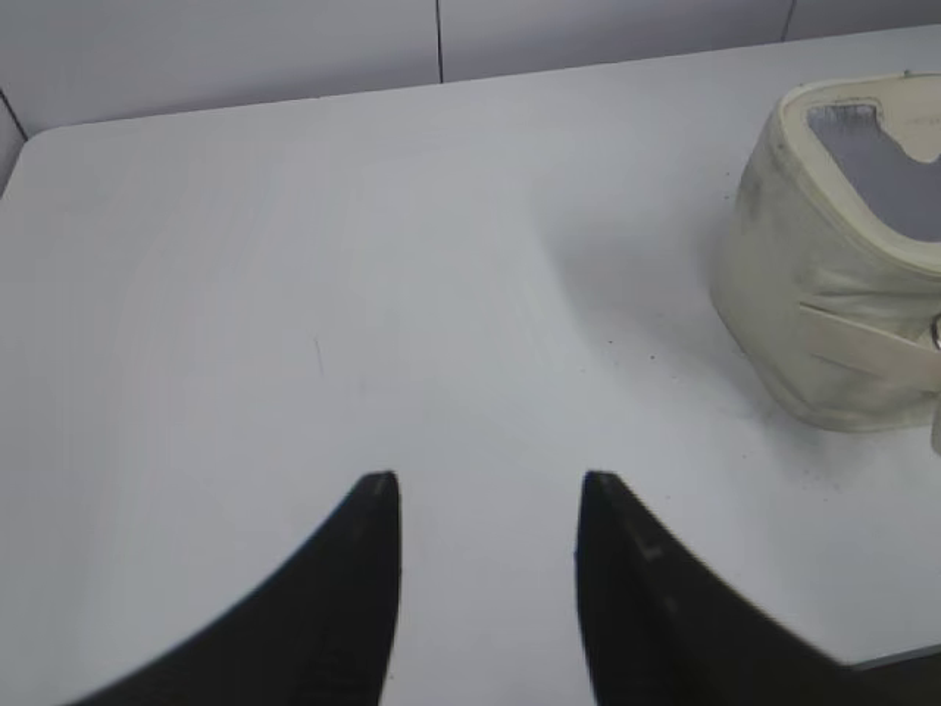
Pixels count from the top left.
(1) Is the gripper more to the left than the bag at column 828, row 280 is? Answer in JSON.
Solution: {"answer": true}
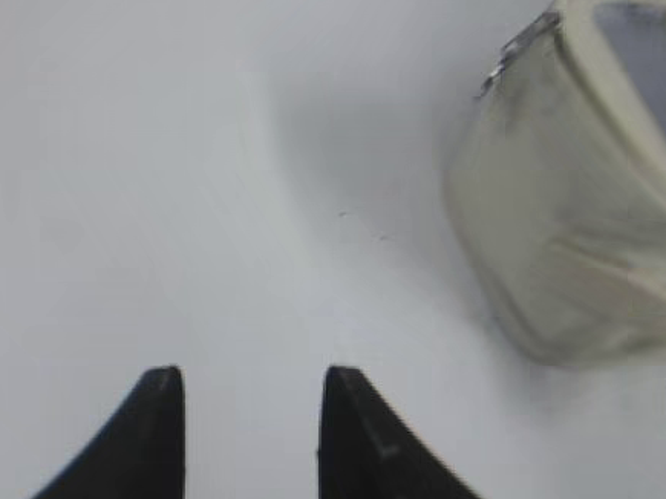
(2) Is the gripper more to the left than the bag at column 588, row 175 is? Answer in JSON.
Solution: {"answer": true}
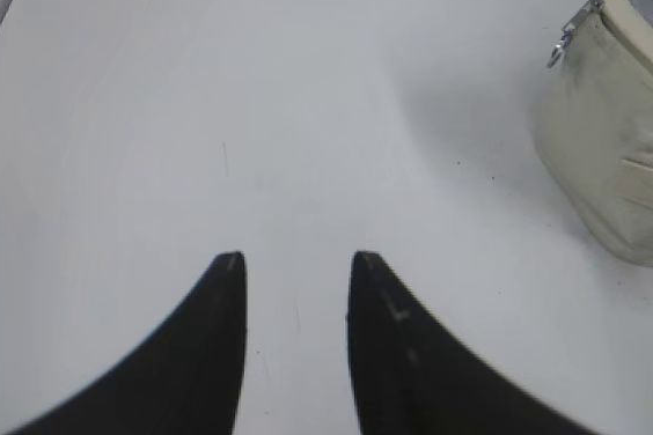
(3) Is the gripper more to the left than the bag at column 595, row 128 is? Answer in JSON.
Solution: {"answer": true}
